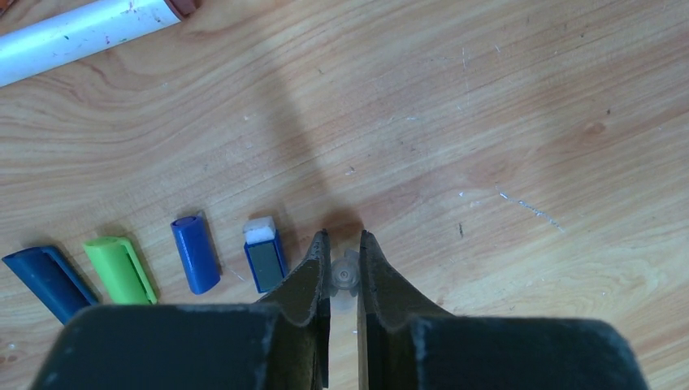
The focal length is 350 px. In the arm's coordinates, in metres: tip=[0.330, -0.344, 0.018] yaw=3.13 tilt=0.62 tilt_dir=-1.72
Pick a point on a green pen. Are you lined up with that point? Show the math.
Green pen: at (110, 253)
Going straight down, the gripper lands at: (346, 235)
Offset right in the image: about -0.092 m
Offset up in the image: about -0.002 m
Image right, in the arm's axes = (cos(yaw), sin(yaw)) = (cos(3.13), sin(3.13)) = (-1.000, 0.012)
Image up, in the arm's axes = (-sin(yaw), cos(yaw)) = (-0.012, -1.000)
Move = offset right * image right + offset up * image up = -0.092 * (-1.000, 0.012) + (-0.002) * (-0.012, -1.000) = (0.092, 0.001) m
Target = tip + move = (0.330, -0.344) + (0.092, 0.001) = (0.422, -0.343) m
Distance to move = sqrt(0.092^2 + 0.001^2) = 0.092 m
Lined up (within 0.02 m)? 0.092 >= 0.02, so no
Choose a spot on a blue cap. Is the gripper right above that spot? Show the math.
Blue cap: at (39, 264)
Going straight down, the gripper lands at: (346, 235)
Offset right in the image: about -0.119 m
Offset up in the image: about -0.006 m
Image right, in the arm's axes = (cos(yaw), sin(yaw)) = (cos(3.13), sin(3.13)) = (-1.000, 0.012)
Image up, in the arm's axes = (-sin(yaw), cos(yaw)) = (-0.012, -1.000)
Move = offset right * image right + offset up * image up = -0.119 * (-1.000, 0.012) + (-0.006) * (-0.012, -1.000) = (0.119, 0.005) m
Target = tip + move = (0.330, -0.344) + (0.119, 0.005) = (0.449, -0.339) m
Distance to move = sqrt(0.119^2 + 0.005^2) = 0.119 m
Lined up (within 0.02 m)? 0.119 >= 0.02, so no
